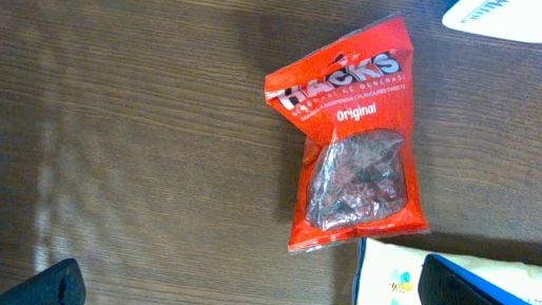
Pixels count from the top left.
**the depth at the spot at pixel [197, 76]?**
27.8 cm

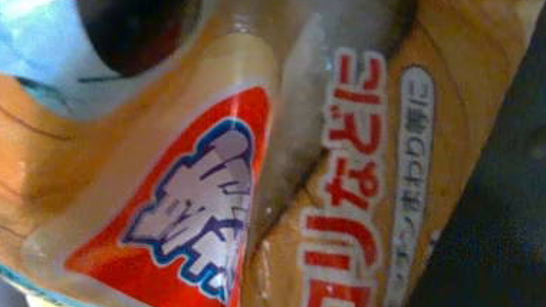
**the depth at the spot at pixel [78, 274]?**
8.6 cm

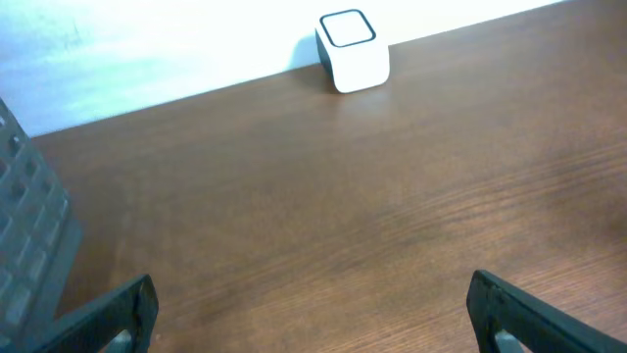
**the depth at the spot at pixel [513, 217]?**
29.4 cm

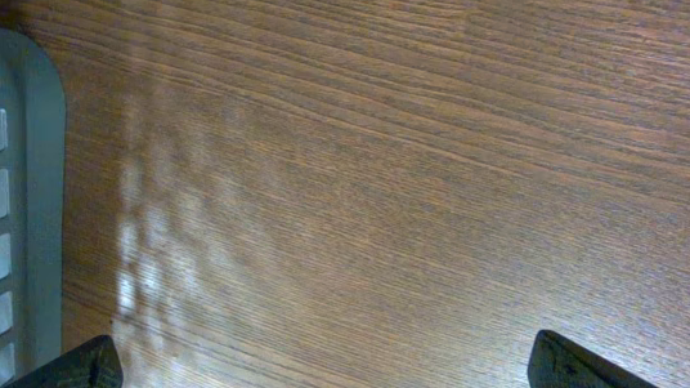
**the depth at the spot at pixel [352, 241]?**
21.5 cm

